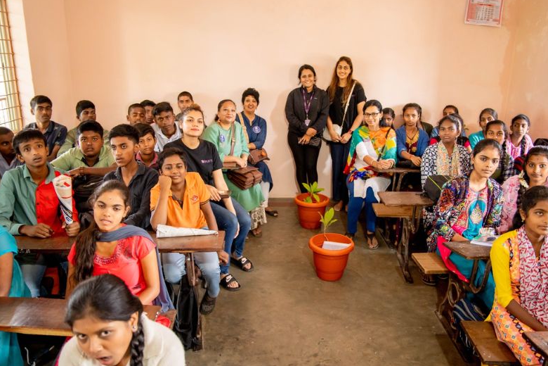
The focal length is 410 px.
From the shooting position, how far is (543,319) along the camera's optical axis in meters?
2.27

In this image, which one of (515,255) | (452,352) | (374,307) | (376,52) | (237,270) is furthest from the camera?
(376,52)

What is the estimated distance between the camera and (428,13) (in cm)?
501

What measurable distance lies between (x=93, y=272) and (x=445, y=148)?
319 cm

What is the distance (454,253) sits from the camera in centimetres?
285

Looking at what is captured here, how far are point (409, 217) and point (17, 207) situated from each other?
306 centimetres

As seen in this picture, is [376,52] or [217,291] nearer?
[217,291]

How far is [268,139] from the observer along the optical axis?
18.0 ft

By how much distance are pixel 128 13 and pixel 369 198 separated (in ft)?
11.9

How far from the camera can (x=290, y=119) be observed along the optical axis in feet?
16.6

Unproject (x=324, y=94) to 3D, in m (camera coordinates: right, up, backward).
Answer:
(0.62, 1.09, -5.06)

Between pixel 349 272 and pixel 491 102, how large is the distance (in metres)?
3.21

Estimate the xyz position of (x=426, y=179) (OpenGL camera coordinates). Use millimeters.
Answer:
(1386, 35, -3692)

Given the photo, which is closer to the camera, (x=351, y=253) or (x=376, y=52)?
(x=351, y=253)

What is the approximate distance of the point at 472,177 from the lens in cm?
306

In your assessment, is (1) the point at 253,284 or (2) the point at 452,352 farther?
(1) the point at 253,284

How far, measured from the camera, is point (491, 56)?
5169 millimetres

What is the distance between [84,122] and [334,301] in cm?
249

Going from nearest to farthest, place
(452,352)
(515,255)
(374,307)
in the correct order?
(515,255), (452,352), (374,307)

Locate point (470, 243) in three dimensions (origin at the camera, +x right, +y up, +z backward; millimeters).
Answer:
(1317, -408, -2721)

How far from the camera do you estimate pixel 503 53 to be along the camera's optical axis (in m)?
5.16

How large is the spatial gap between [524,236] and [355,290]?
1.56m

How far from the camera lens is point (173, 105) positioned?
5301 mm
